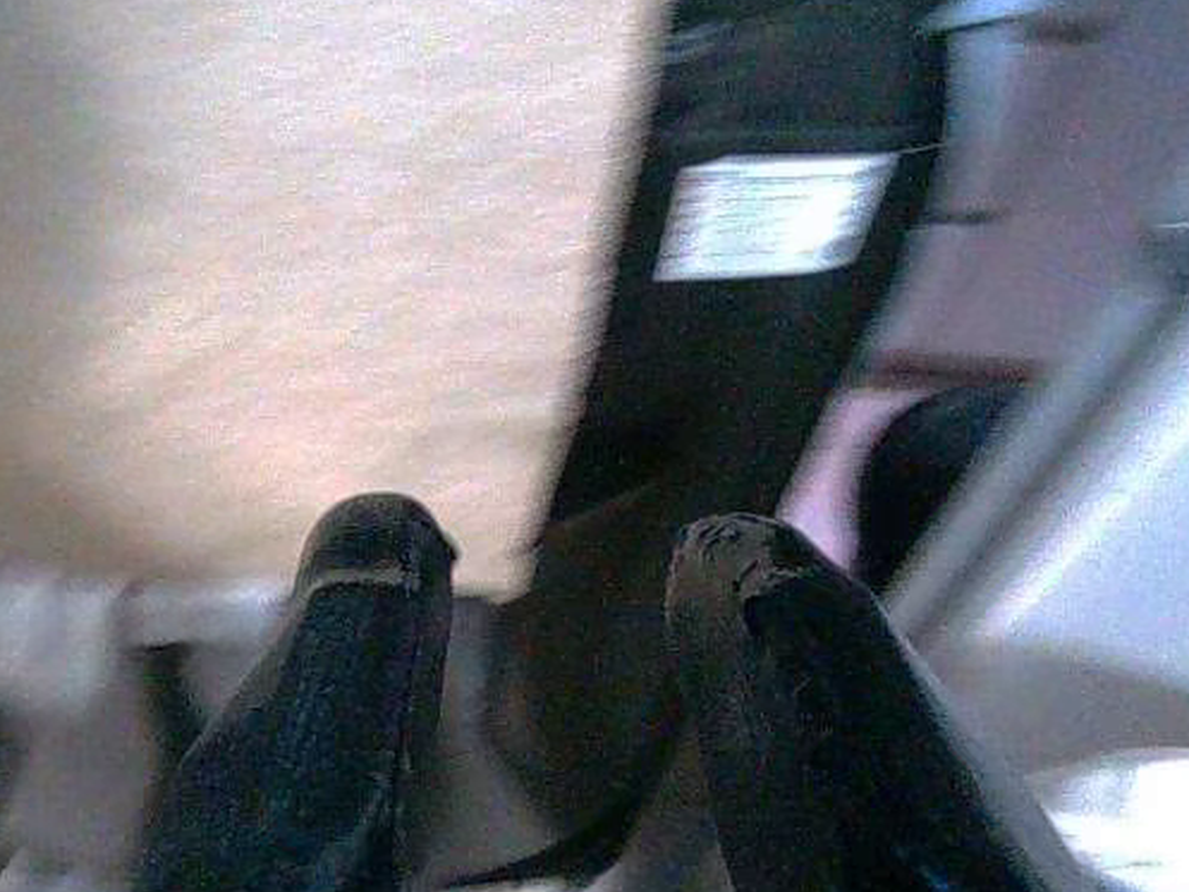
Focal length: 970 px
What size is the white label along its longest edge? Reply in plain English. The maximum extent of the white label is roughly 70 mm.
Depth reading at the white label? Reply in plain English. In this image, the depth of the white label is roughly 310 mm.
